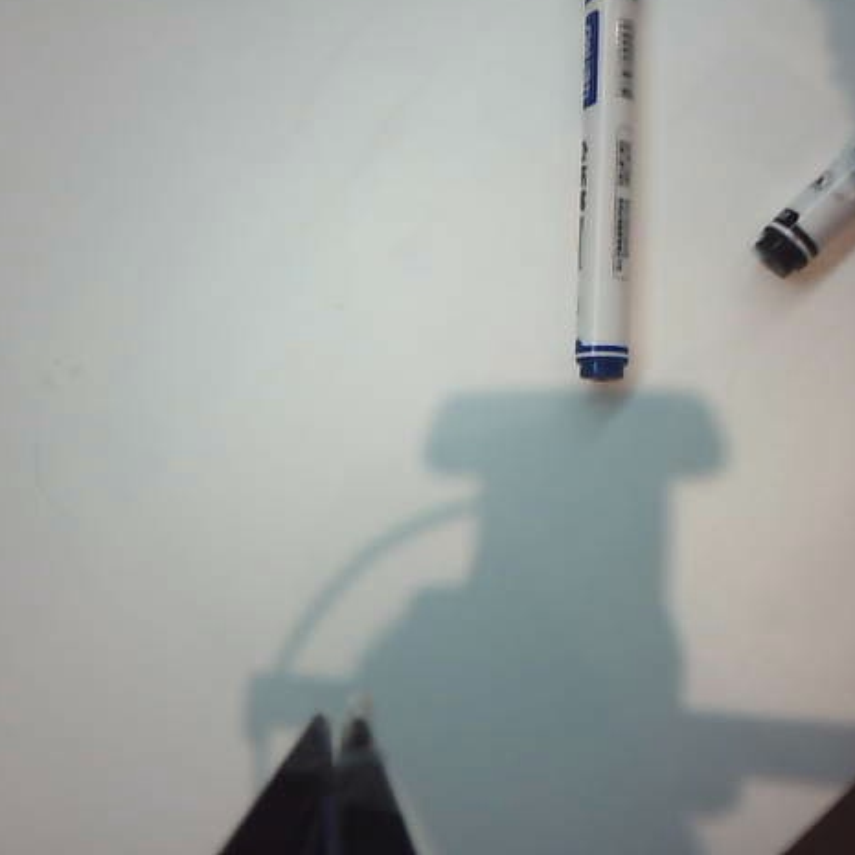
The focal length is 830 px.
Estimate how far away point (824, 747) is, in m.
0.227
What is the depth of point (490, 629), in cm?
25.9
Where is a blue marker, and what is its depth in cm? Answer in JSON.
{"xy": [609, 87], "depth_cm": 24.6}
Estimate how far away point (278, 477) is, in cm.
28.6
